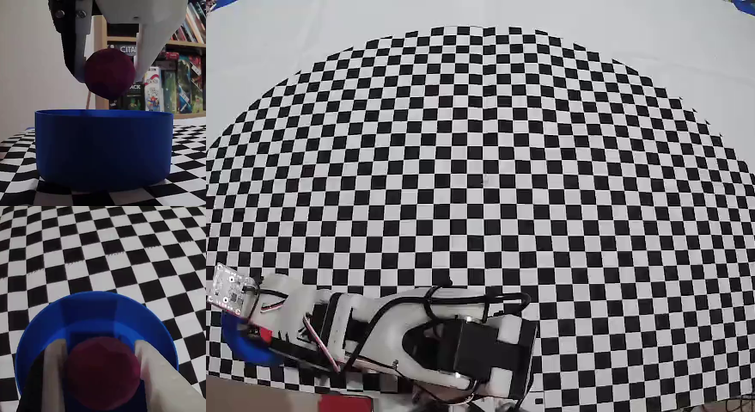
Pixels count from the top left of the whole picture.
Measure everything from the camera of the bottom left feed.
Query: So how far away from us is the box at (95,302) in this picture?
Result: 17 cm
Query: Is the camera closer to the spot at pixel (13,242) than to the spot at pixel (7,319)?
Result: no
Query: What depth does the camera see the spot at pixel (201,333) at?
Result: 19 cm
